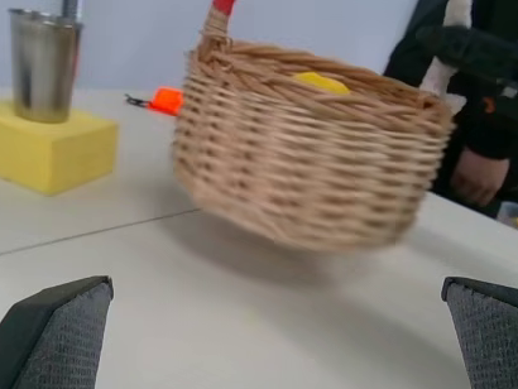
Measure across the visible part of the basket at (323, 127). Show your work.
Physical size: about 16.9 cm
Edge pixels: (188, 66), (433, 178)
Size in the image = sqrt((433 - 188)^2 + (178 - 66)^2) = 269 px
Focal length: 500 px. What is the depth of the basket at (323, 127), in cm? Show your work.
Depth = focal length * physical size / size in the image = 500 * 16.9 / 269 = 31.4 cm
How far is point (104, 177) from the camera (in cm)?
47.2
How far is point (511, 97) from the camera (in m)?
0.329
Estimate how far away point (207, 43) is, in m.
0.332
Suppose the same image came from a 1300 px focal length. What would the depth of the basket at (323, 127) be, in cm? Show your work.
Depth = focal length * physical size / size in the image = 1300 * 16.9 / 269 = 81.7 cm
